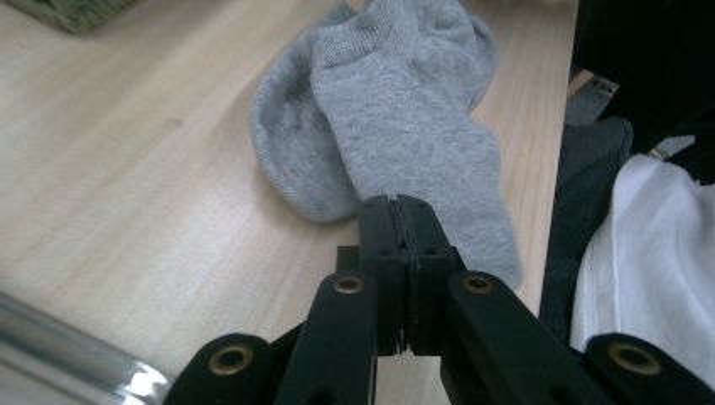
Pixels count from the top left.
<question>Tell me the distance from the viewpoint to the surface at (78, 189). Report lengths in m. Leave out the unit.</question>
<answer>0.113</answer>
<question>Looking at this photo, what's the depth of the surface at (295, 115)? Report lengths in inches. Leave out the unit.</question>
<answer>5.3</answer>
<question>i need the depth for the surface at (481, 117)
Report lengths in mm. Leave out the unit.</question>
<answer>178</answer>
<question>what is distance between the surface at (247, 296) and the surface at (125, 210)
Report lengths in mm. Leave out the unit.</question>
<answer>47</answer>
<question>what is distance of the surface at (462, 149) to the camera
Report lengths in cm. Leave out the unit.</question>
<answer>14.3</answer>
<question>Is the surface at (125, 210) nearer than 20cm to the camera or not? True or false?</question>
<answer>True</answer>
